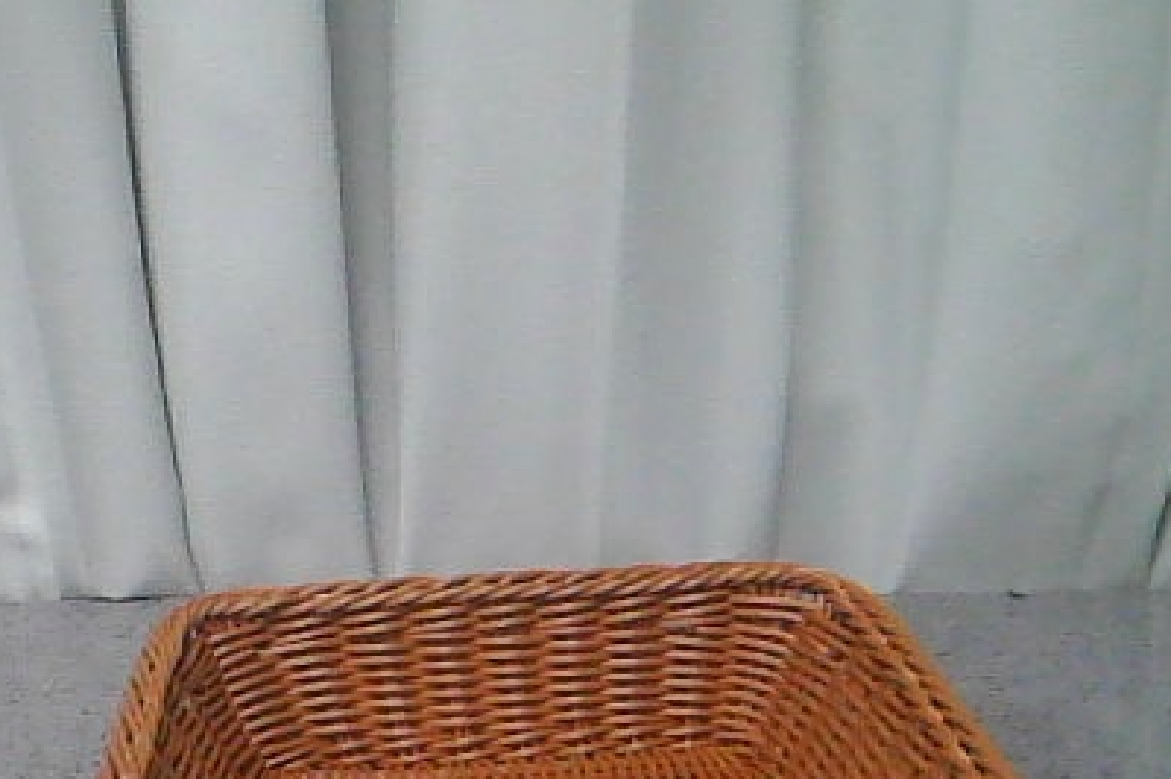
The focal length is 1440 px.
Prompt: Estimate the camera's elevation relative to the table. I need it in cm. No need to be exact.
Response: 27 centimeters

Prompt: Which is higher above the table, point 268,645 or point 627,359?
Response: Point 627,359

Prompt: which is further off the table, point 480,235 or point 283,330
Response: Point 480,235

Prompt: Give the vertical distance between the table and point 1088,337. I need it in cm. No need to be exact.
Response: 12 centimeters

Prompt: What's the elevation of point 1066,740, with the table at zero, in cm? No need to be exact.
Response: 0 centimeters

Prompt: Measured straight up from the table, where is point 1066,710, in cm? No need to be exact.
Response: 0 centimeters

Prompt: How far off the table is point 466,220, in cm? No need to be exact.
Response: 17 centimeters

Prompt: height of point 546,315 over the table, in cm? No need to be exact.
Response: 13 centimeters

